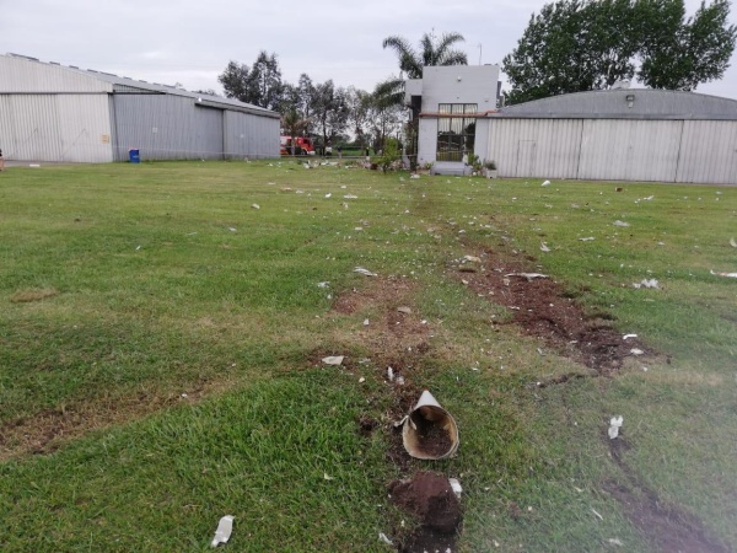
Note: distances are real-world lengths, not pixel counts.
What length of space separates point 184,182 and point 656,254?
12.3 meters

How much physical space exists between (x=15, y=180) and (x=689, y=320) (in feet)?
52.0

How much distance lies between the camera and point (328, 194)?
12.5 metres

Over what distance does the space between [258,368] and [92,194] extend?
9.64m

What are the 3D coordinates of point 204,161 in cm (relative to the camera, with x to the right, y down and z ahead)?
(-895, -627, 3034)

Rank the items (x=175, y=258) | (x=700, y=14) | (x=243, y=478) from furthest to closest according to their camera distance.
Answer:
(x=700, y=14) → (x=175, y=258) → (x=243, y=478)

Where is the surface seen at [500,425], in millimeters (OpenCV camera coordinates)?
(620, 700, 2609)

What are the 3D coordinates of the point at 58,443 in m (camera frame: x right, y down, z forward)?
(-1.34, 0.72, 2.41)

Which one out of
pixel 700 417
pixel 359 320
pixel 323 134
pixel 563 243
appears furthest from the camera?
pixel 323 134

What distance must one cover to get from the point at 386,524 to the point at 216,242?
4.89 m

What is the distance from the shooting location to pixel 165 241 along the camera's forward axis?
640 centimetres

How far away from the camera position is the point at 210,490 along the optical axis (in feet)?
7.07

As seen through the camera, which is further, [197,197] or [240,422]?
[197,197]

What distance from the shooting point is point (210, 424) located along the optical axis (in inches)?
100

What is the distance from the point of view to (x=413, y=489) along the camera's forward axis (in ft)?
7.06

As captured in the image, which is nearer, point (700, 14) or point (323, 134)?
point (700, 14)

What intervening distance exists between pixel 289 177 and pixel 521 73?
3662 cm

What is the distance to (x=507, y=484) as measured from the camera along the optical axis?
2234mm

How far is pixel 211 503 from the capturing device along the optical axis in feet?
6.88

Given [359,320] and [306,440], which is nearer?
[306,440]

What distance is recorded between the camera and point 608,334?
12.3 feet

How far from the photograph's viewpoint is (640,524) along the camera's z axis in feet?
6.66

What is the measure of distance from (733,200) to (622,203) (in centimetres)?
426
